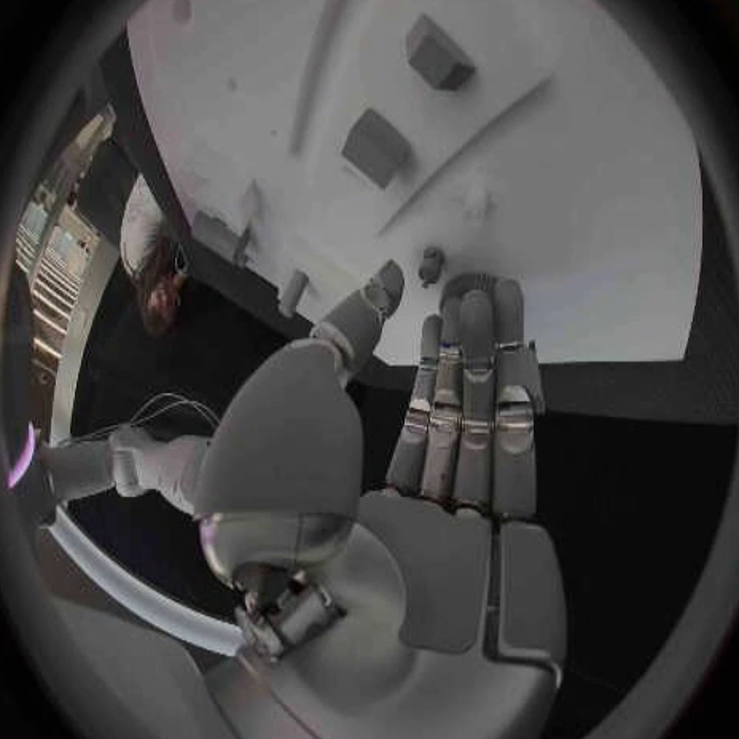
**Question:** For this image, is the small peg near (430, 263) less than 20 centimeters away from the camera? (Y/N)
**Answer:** Y.

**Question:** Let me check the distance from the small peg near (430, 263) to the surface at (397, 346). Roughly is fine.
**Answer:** 17 centimeters.

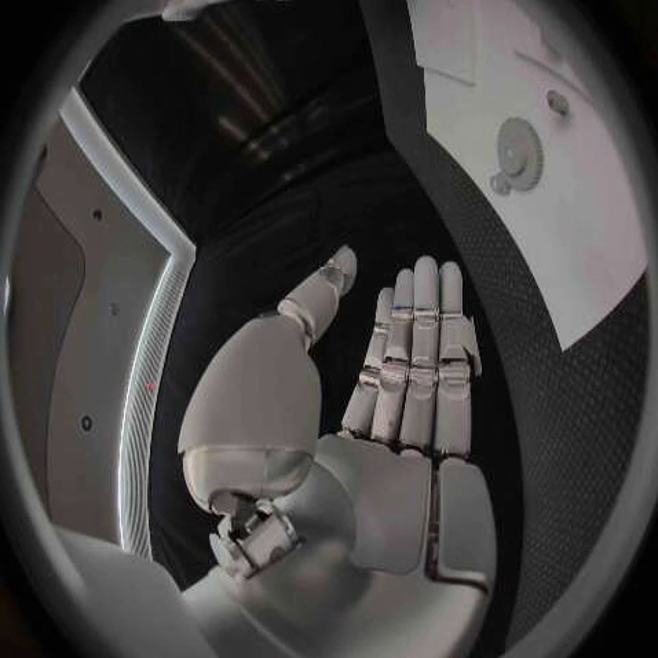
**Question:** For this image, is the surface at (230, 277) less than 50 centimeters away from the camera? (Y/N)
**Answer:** N.

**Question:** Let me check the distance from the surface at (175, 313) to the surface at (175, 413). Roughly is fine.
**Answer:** 75 centimeters.

